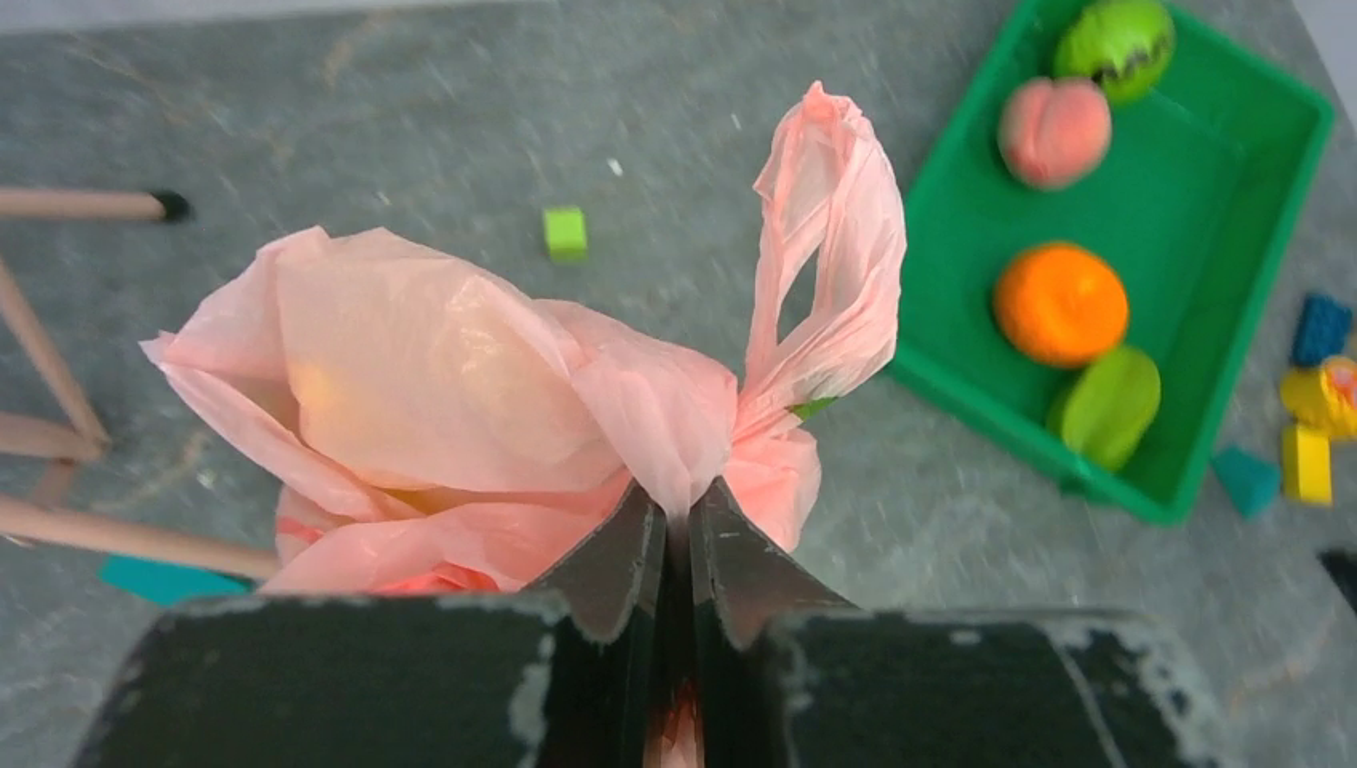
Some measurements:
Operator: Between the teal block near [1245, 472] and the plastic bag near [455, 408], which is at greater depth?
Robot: teal block
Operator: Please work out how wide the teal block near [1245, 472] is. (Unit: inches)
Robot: 1.4
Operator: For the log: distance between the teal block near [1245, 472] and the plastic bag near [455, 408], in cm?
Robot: 55.9
